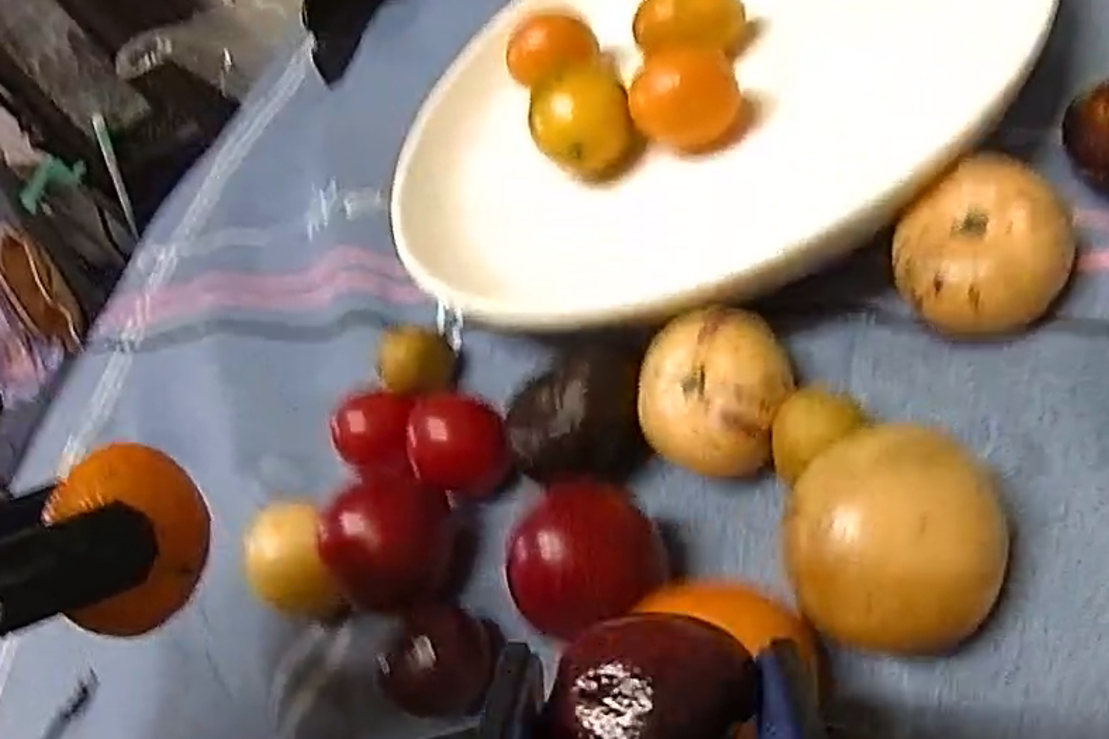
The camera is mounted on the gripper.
(1) Can I get the width of the large tan fruit at (x=895, y=538)? A rough figure will do.
Solution: 2 inches
(2) Tell me the distance between the large tan fruit at (x=895, y=538) and the dark red fruit at (x=643, y=725). A rough figure will do.
Solution: 3 inches
